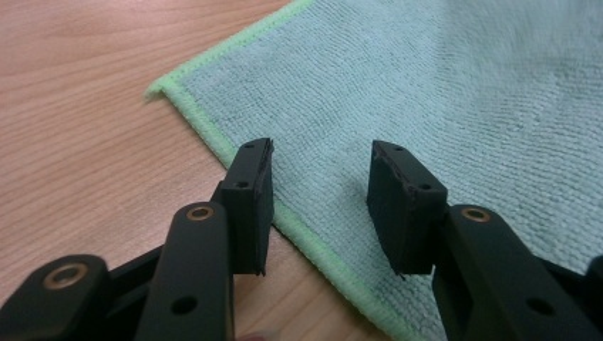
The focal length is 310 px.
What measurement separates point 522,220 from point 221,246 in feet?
0.322

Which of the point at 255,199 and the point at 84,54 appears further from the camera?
the point at 84,54

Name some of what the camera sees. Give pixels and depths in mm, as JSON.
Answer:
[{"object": "cloth", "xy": [398, 85], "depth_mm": 130}]

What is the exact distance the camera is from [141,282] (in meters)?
0.066

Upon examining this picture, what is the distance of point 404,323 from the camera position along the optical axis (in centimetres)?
8.7

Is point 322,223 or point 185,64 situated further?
point 185,64

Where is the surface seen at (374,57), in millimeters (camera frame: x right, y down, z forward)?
(32, -50, 135)

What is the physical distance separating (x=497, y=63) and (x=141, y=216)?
0.168 m

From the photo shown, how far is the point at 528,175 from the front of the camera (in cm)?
10.8

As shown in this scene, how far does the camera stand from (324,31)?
0.456 ft

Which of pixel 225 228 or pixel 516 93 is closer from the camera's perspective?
pixel 225 228

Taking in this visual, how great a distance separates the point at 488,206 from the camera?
0.105 m

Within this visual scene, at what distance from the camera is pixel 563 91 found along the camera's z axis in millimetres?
131

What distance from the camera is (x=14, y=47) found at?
120mm

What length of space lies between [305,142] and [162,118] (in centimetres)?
5.6

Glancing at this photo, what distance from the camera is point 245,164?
8.4 cm

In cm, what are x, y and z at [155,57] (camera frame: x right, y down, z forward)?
(-6.1, -4.7, 12.8)

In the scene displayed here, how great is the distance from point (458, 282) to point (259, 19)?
0.445 ft
